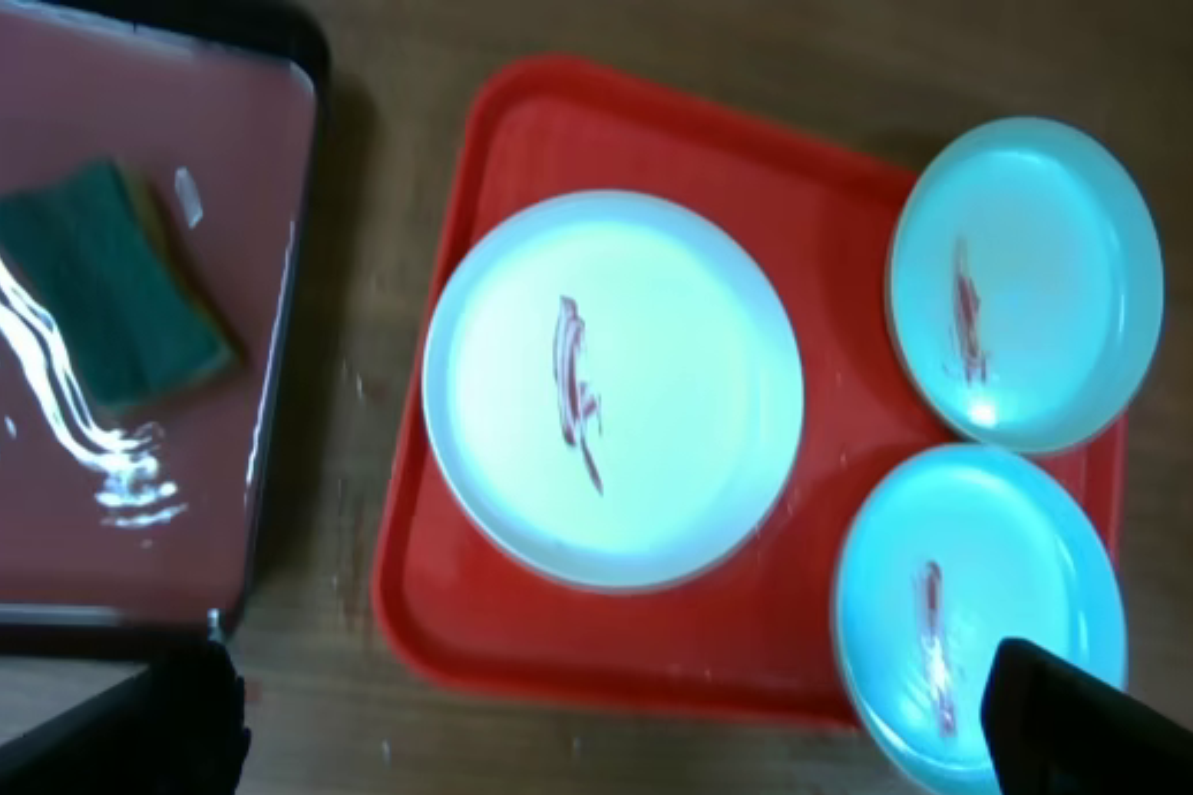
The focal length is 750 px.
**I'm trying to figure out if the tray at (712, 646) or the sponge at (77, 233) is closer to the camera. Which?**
the sponge

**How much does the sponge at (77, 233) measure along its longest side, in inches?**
approx. 3.6 in

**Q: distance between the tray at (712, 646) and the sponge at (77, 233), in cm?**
approx. 32.7 cm

